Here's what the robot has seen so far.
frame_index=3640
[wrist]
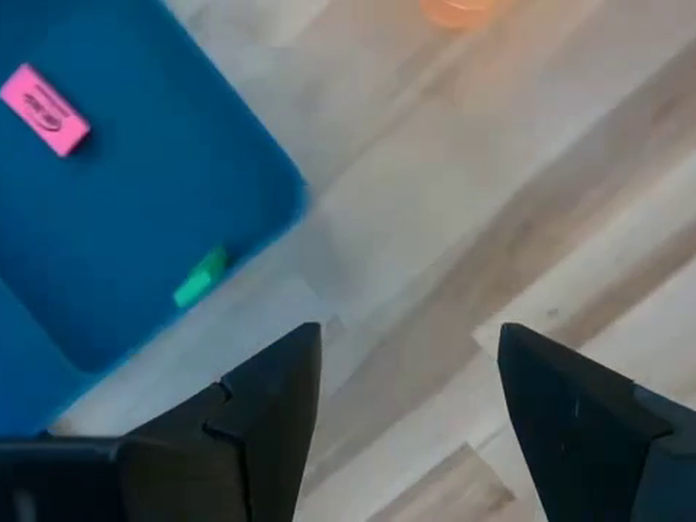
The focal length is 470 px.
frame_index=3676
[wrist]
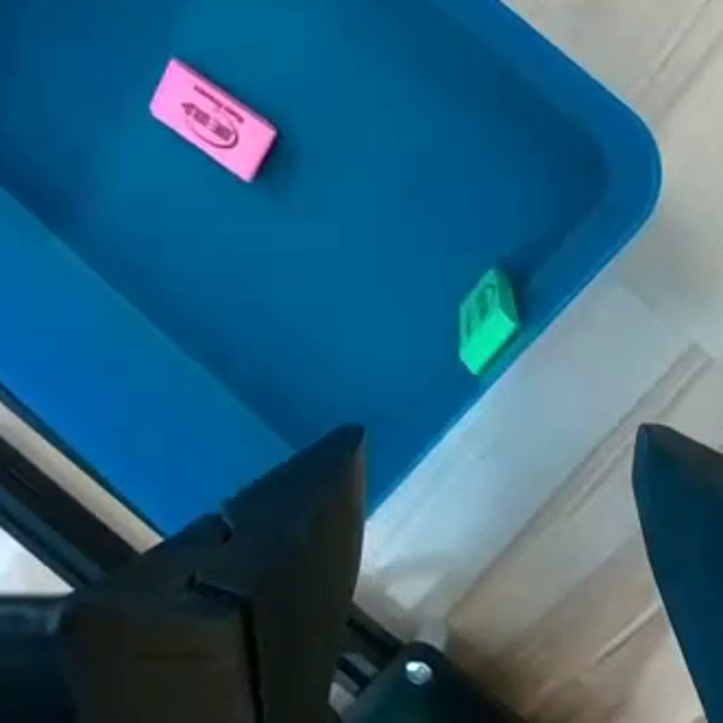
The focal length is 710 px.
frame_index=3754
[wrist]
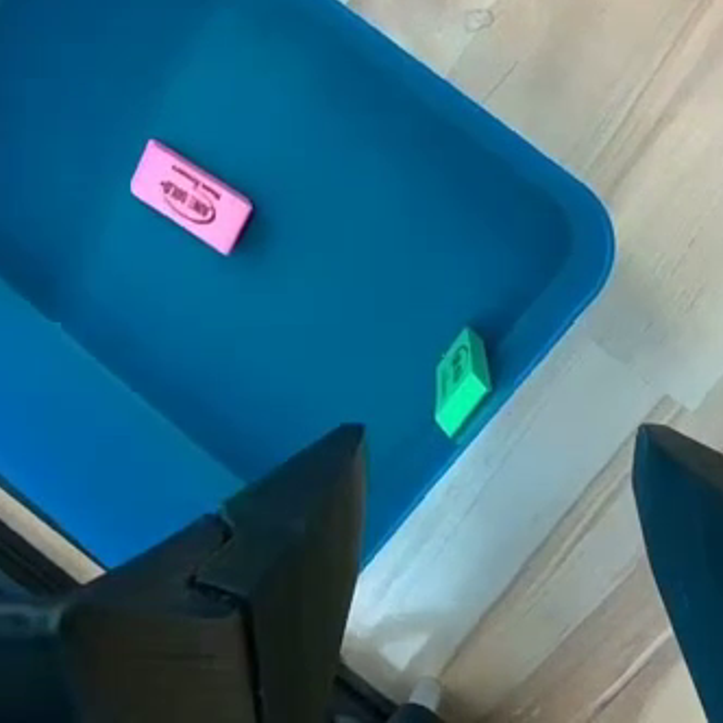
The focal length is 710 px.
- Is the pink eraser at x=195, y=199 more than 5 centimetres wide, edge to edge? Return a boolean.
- false
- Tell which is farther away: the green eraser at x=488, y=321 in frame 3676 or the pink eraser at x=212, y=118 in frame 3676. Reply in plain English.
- It would be the pink eraser.
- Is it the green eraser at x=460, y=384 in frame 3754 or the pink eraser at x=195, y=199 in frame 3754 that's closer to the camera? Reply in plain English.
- That would be the green eraser.
